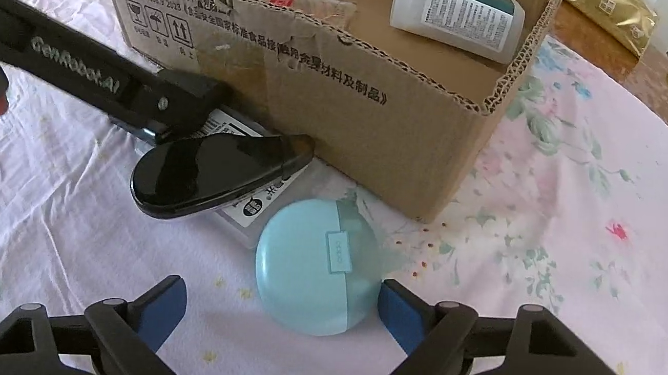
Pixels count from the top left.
**Starting from the middle of the photo, should the arm slide left or right to avoid the white bottle @ 471,17?
[A] left [B] right**
A

**If something struck the white bottle @ 471,17 on its left as seen in the photo, would the white bottle @ 471,17 move toward the edge or the middle of the frame?
[A] the middle [B] the edge**
B

